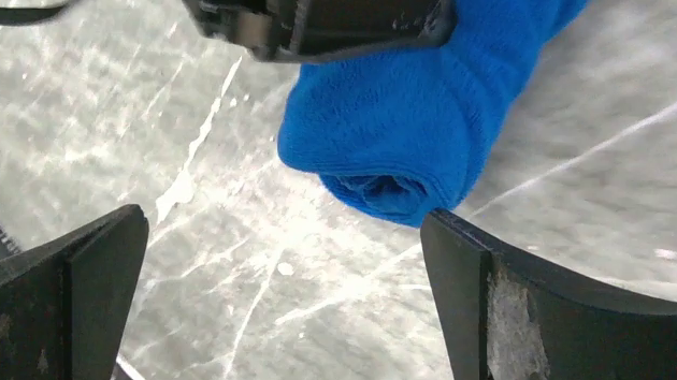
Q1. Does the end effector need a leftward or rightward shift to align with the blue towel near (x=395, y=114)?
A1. right

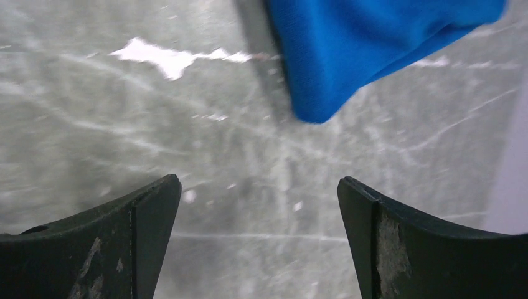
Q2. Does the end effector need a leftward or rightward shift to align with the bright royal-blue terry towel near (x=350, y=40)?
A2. right

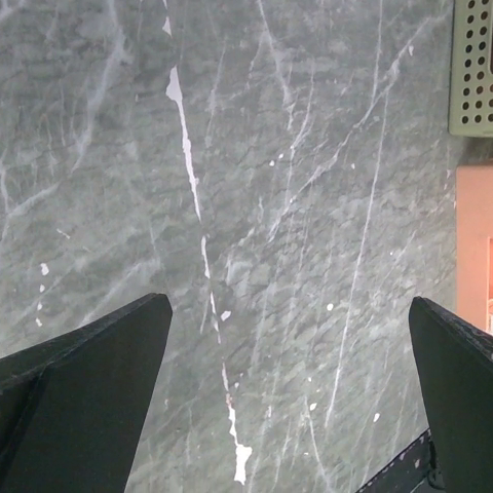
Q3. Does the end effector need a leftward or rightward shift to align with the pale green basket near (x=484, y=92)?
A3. right

